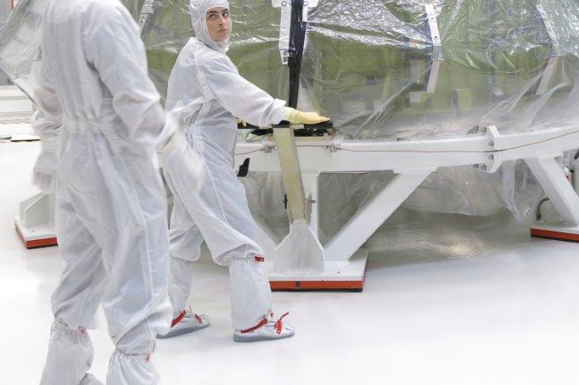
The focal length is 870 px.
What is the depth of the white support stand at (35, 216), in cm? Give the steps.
Opposite edges: (36, 192), (36, 248)
Actual span ≈ 35.0 cm
Apparent span = 248 - 192 = 56 px
Depth = focal length * actual span / apparent span = 870 * 35.0 / 56 = 543.8 cm
